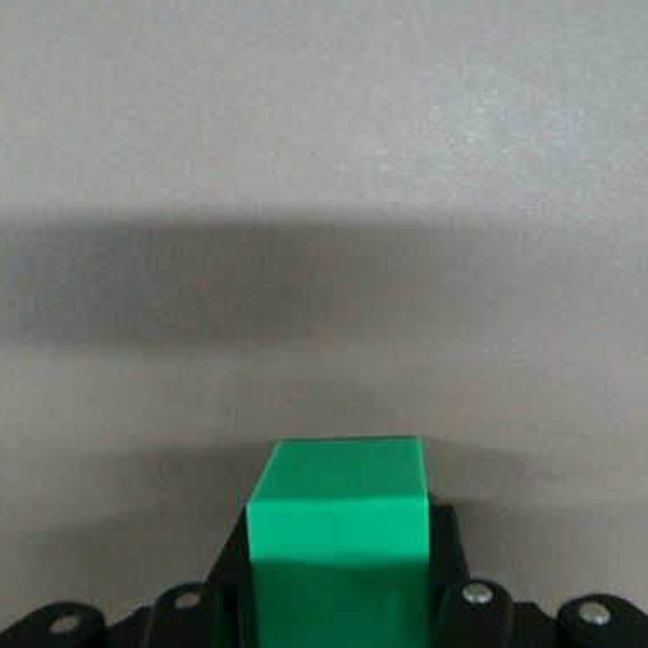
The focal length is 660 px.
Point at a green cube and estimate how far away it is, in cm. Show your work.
Position in the image: (341, 571)
Opposite edges: (249, 554), (428, 550)
Span in the image = sqrt((428 - 249)**2 + (554 - 550)**2) = 179 px
Real span ~ 3.3 cm
Depth = focal length * real span / span in the image = 660 * 3.3 / 179 = 12.2 cm
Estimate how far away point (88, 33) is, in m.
0.14
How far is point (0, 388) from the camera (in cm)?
15.0
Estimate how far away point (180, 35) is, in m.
0.14
